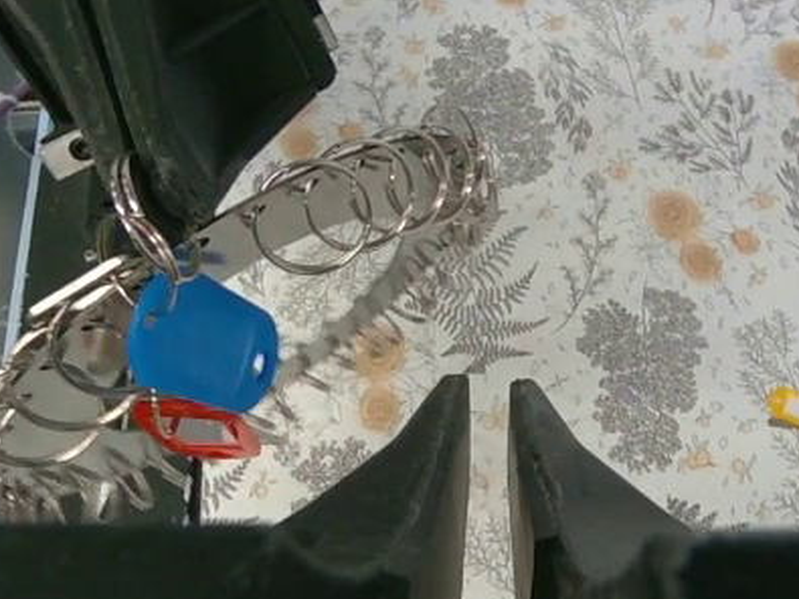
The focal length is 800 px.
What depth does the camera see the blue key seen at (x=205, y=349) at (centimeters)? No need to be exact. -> about 14 cm
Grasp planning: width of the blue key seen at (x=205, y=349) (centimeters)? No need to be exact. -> about 3 cm
